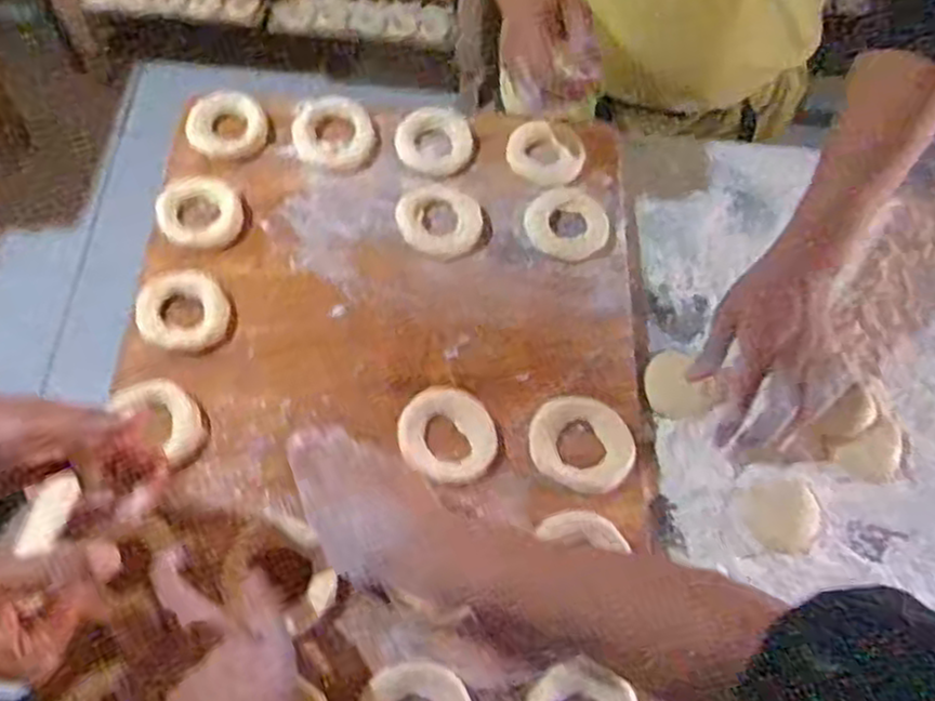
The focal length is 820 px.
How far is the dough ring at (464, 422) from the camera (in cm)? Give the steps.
Edge pixels: (397, 436), (498, 436)
True size ≈ 8.1 cm
Apparent size = 498 - 397 = 101 px
Distance from the camera = focal length * true size / apparent size = 820 * 8.1 / 101 = 65.8 cm
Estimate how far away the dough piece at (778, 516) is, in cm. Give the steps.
Edge pixels: (738, 516), (821, 516)
True size ≈ 6.8 cm
Apparent size = 821 - 738 = 83 px
Distance from the camera = focal length * true size / apparent size = 820 * 6.8 / 83 = 67.2 cm
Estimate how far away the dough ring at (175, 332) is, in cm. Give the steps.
Edge pixels: (133, 311), (232, 311)
True size ≈ 8.2 cm
Apparent size = 232 - 133 = 99 px
Distance from the camera = focal length * true size / apparent size = 820 * 8.2 / 99 = 67.9 cm
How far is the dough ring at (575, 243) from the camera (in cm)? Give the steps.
Edge pixels: (523, 224), (610, 224)
True size ≈ 8.1 cm
Apparent size = 610 - 523 = 87 px
Distance from the camera = focal length * true size / apparent size = 820 * 8.1 / 87 = 76.3 cm
